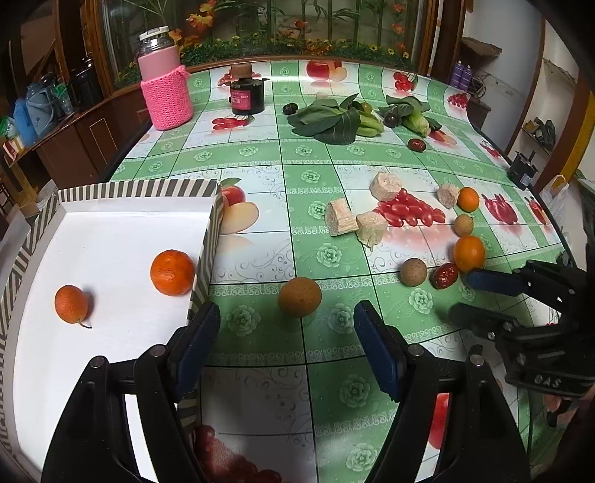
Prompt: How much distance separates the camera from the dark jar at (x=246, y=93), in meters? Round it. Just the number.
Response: 0.30

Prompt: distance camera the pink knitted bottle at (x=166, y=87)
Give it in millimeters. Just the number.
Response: 257

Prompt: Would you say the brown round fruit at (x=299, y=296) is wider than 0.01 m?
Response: yep

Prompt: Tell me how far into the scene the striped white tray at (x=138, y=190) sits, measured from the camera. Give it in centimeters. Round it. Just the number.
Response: 18

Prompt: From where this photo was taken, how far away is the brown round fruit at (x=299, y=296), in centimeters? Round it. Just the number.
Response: 14

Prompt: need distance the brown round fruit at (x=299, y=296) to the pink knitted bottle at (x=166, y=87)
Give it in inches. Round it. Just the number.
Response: 14

